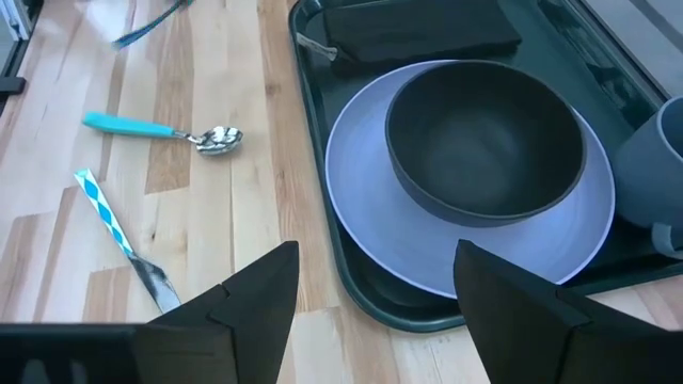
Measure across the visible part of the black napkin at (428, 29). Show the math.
Real size ~ 23.2 cm
Edge pixels: (328, 41), (506, 20)
Size in the image = sqrt((506 - 328)**2 + (41 - 20)**2) = 179 px
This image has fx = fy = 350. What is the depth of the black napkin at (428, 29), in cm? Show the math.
Distance from the camera = focal length * real size / size in the image = 350 * 23.2 / 179 = 45.4 cm
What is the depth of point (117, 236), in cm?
32.0
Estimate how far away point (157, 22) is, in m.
0.483
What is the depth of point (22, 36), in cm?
47.6
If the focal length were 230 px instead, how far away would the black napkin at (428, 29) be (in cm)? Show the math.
Distance from the camera = focal length * real size / size in the image = 230 * 23.2 / 179 = 29.8 cm
